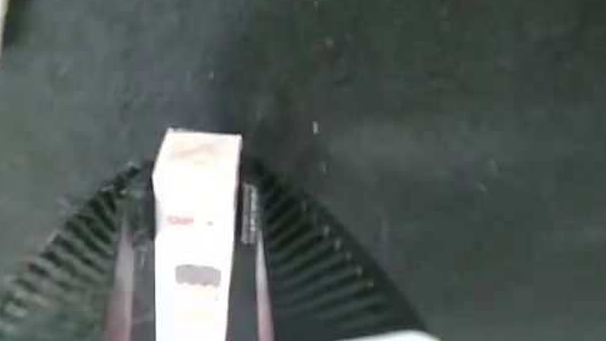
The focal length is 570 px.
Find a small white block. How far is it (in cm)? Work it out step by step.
Position in the image: (196, 267)
Endpoints: (156, 248), (232, 254)
Apparent size = √((232 − 156)² + (254 − 248)²) = 76 px
True size ≈ 1.7 cm
Depth = focal length × true size ÷ apparent size = 570 × 1.7 ÷ 76 = 12.8 cm
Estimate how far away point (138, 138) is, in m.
0.137
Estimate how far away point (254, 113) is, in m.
0.129
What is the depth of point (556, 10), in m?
0.108
